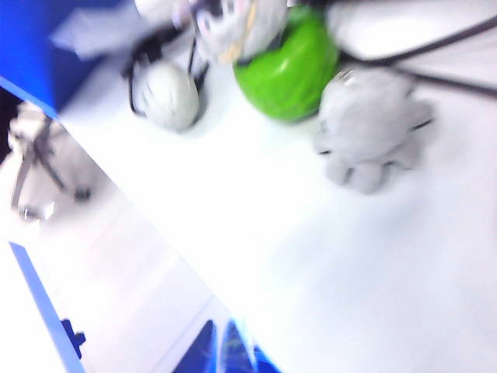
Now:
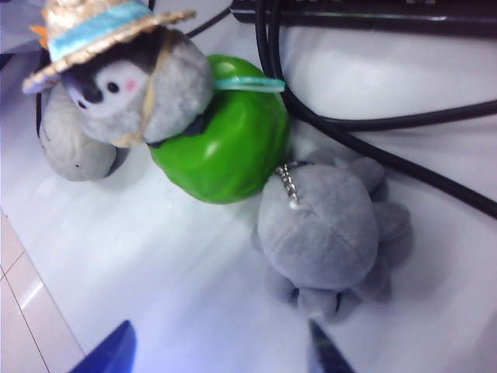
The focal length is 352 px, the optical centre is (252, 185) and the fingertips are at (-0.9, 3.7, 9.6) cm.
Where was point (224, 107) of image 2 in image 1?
[294, 34]
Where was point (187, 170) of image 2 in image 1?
[267, 80]
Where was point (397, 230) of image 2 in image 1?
[424, 116]
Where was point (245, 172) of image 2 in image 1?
[309, 80]
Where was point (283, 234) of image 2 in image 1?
[342, 104]
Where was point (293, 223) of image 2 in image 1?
[349, 96]
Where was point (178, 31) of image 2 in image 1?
out of view
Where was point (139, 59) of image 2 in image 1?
out of view
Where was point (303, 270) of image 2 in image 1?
[358, 130]
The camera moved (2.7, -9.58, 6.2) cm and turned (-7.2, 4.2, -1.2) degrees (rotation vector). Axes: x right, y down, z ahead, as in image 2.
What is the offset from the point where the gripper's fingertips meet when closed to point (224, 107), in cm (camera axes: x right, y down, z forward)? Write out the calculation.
Same point in image 1: (294, 34)
Lens distortion: small
Without the rotation = (294, 34) rotated by (7.2, -4.2, 1.2) degrees = (274, -20)
Shift in y = -20 - 107 = -127 px
Pixels from centre = -20 - 185 = -205 px
Depth = (focal length · move down - pixels from centre · move ahead) / shift = (352 · (-9.58) - (-205) · 6.2) / (-127) = (-3372.16 - (-1271)) / (-127) = -2101.16 / (-127) = 16.5 cm
Right of the camera = (x - centre x) · depth / focal length = (224 - 252) · 16.5 / 352 = -1.3 cm
Down from the camera = (y - centre y) · depth / focal length = (107 - 185) · 16.5 / 352 = -3.7 cm
Offset = (right, down, depth) - fingertips = (-1.3, -3.7, 16.5) - (-0.9, 3.7, 9.6) = (-0.4, -7.4, 6.9) cm
If I closed now, would that point be between the fingertips? no
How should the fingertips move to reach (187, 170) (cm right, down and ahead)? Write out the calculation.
Same point in image 1: (267, 80)
Lens distortion: small
Without the rotation = (267, 80) rotated by (7.2, -4.2, 1.2) degrees = (244, 30)
Shift in y = 30 - 170 = -140 px
Pixels from centre = 30 - 185 = -155 px
Depth = (focal length · move down - pixels from centre · move ahead) / shift = (352 · (-9.58) - (-155) · 6.2) / (-140) = (-3372.16 - (-961)) / (-140) = -2411.16 / (-140) = 17.2 cm
Right of the camera = (x - centre x) · depth / focal length = (187 - 252) · 17.2 / 352 = -3.2 cm
Down from the camera = (y - centre y) · depth / focal length = (170 - 185) · 17.2 / 352 = -0.7 cm
Offset = (right, down, depth) - fingertips = (-3.2, -0.7, 17.2) - (-0.9, 3.7, 9.6) = (-2.3, -4.4, 7.6) cm
If I closed now, would that point be between the fingertips? no
